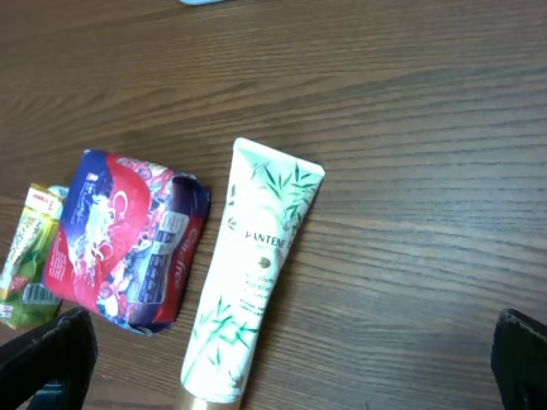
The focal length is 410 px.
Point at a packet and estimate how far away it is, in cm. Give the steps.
Location: (138, 203)
Opposite edges: (103, 316), (149, 163)
Size in pixels = √((149 − 103)² + (316 − 163)²) = 160 px
Real size ≈ 12.3 cm
Distance = focal length × real size ÷ size in pixels = 410 × 12.3 ÷ 160 = 31.5 cm
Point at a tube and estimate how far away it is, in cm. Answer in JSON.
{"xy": [274, 182], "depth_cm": 30.4}
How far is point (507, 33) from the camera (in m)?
0.304
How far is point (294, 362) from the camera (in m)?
0.312
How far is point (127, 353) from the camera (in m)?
0.371
